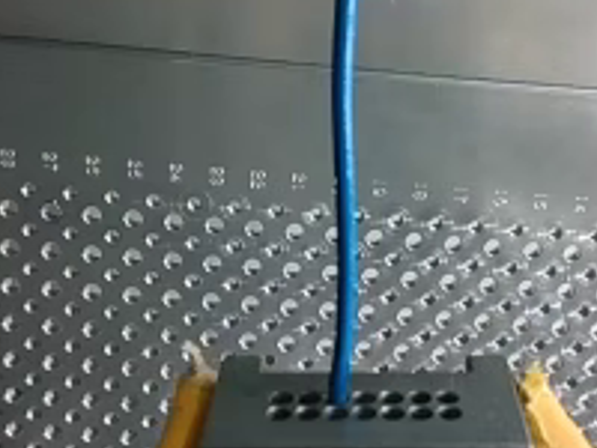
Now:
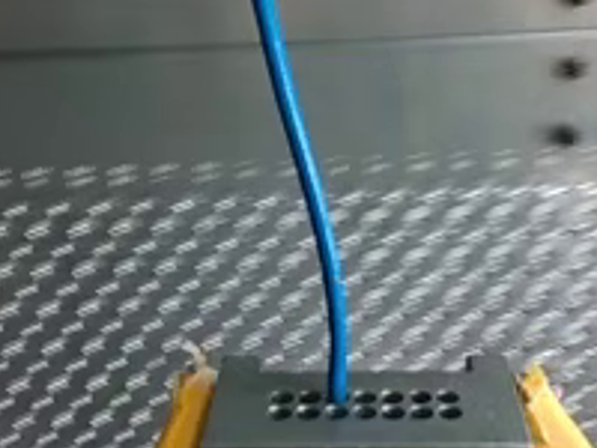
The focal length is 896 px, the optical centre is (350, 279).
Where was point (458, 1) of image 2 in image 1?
out of view
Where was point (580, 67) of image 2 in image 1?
out of view
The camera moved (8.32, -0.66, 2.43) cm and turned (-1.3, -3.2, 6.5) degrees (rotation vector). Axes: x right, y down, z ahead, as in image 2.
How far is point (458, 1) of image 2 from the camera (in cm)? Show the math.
Match in image 1: out of view, so can't triangulate
Depth ≈ 39.4 cm
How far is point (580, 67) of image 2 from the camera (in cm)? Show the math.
Match in image 1: out of view, so can't triangulate
Depth ≈ 40.2 cm
